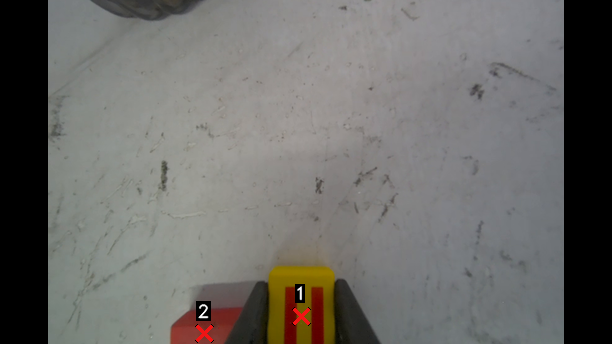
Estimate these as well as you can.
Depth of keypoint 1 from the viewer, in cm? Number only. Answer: 8.4
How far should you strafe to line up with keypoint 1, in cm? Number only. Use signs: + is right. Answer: 0.2
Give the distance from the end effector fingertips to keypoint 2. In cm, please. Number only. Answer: 4.2
